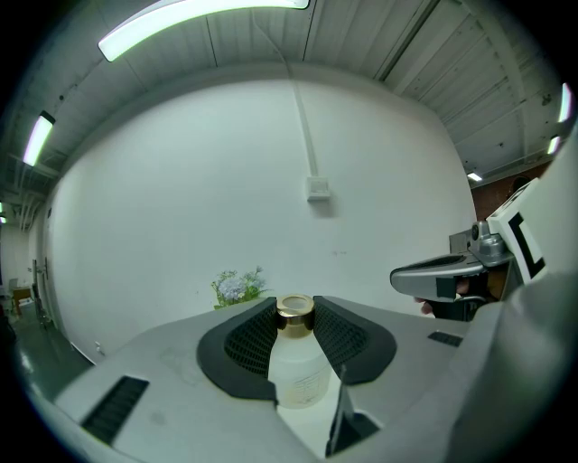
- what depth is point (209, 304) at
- 438 millimeters
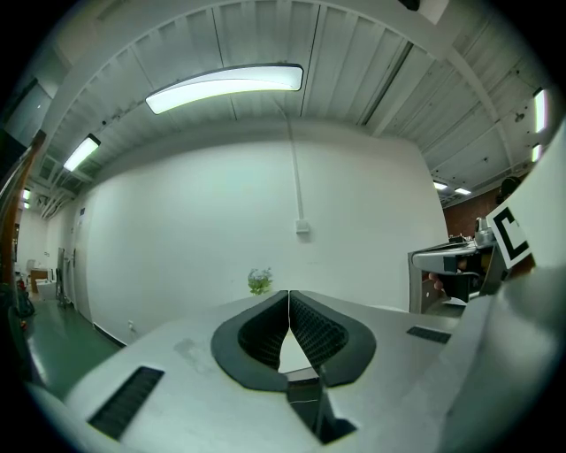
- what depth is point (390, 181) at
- 1107 millimeters
